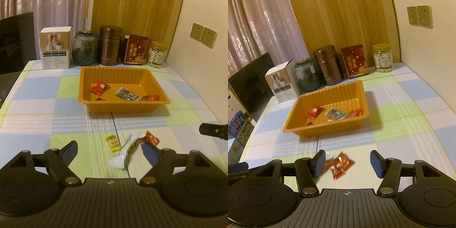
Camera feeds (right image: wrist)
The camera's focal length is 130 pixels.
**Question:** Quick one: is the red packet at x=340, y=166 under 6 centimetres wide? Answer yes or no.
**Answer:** yes

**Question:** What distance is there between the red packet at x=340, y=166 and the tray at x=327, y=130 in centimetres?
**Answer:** 12 centimetres

